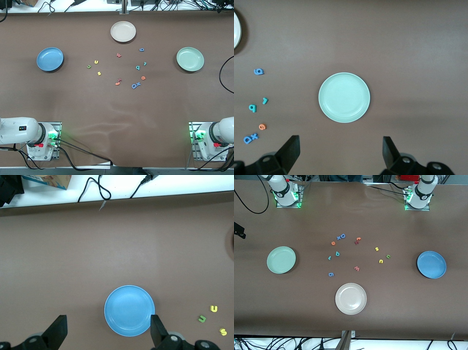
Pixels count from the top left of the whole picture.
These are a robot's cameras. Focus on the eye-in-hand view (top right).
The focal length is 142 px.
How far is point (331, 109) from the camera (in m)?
0.574
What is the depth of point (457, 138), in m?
0.584
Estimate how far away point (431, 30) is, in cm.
53.0
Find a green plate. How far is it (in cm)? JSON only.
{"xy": [344, 97], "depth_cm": 56.8}
